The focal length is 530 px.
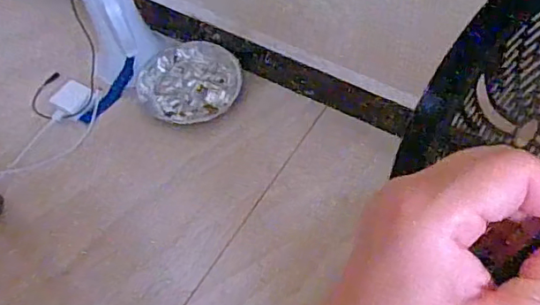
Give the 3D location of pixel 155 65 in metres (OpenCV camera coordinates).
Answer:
(-0.196, -0.149, 0.944)

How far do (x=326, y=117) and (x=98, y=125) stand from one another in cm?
37.8

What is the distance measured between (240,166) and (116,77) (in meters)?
0.264

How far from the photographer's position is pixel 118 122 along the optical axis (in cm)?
90.8

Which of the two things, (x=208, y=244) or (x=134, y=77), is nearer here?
(x=208, y=244)

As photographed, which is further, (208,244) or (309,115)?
(309,115)

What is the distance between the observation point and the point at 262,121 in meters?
0.898

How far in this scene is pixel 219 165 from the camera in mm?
873

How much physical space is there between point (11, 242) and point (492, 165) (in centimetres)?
78.8

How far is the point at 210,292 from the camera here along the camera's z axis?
75.3 cm

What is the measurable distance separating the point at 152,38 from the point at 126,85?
9.1cm

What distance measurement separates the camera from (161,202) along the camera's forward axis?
84.4 centimetres

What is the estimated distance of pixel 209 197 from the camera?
844mm

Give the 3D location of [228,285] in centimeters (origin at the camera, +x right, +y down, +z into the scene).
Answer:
(-5.9, 18.9, 75.5)

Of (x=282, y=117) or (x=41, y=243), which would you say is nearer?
(x=41, y=243)

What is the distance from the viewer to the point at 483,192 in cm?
18.4

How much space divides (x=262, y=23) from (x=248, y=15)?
27 millimetres

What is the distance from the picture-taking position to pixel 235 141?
889 mm

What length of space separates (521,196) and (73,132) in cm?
81.6

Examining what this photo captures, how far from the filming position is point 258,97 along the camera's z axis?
915 millimetres

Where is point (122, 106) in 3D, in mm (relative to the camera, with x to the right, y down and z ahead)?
(-246, -76, 918)
